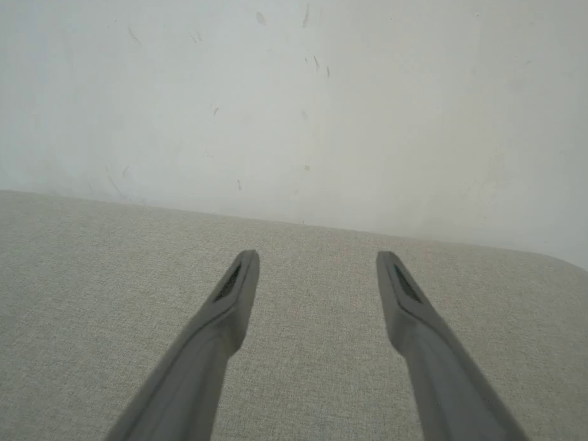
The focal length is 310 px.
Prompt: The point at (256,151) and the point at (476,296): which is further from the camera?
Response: point at (256,151)

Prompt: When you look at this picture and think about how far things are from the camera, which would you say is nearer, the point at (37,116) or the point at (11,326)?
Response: point at (11,326)

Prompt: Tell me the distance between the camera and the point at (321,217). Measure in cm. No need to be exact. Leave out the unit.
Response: 59

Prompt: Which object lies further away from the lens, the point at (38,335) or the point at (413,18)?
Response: point at (413,18)

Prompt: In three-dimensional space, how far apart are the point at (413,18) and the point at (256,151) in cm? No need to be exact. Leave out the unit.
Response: 30

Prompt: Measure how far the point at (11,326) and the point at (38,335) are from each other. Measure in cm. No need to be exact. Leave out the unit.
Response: 3

